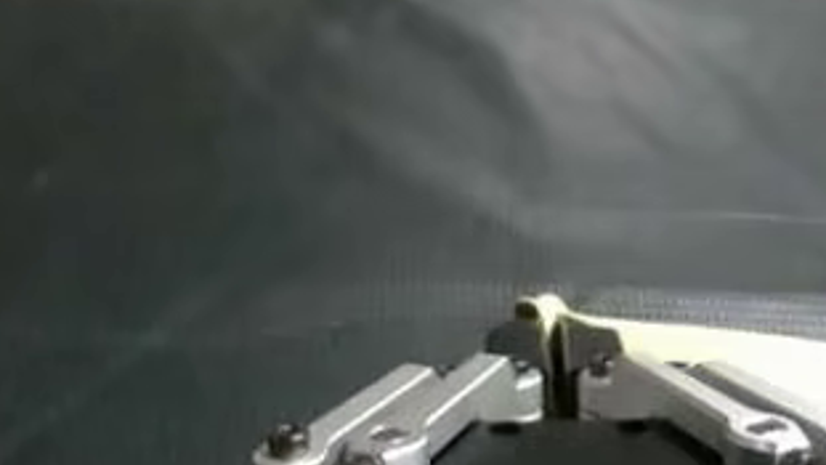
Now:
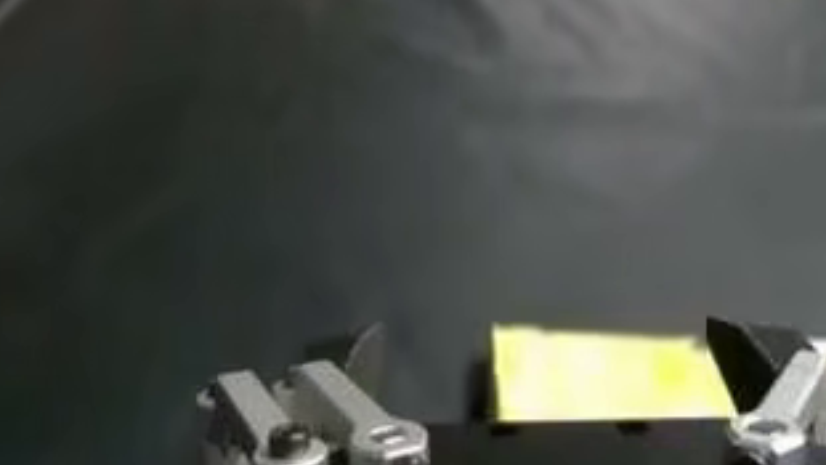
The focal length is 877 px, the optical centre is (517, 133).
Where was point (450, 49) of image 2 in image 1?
[448, 146]
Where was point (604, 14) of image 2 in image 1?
[685, 91]
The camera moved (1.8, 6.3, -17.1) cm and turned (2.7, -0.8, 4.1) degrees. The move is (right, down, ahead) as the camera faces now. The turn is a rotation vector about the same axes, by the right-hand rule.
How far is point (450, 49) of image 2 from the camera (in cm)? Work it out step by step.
Match in image 1: (448, 146)
Lens distortion: small
With the camera's turn undone = (448, 146) rotated by (-2.7, 0.8, -4.1) degrees = (463, 192)
Parallax in y = 192 − 49 = 143 px
Pixels from centre = 192 − 133 = 59 px
Depth = (focal length × move down − pixels from centre × move ahead) / parallax = (877 × 6.3 − 59 × (-17.1)) / 143 = (5525.1 − (-1008.9)) / 143 = 6534 / 143 = 45.7 cm
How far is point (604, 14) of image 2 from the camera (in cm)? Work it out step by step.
Match in image 1: (685, 91)
Lens distortion: small
With the camera's turn undone = (685, 91) rotated by (-2.7, 0.8, -4.1) degrees = (696, 120)
Parallax in y = 120 − 14 = 106 px
Pixels from centre = 120 − 133 = -13 px
Depth = (focal length × move down − pixels from centre × move ahead) / parallax = (877 × 6.3 − (-13) × (-17.1)) / 106 = (5525.1 − 222.3) / 106 = 5302.8 / 106 = 50.0 cm
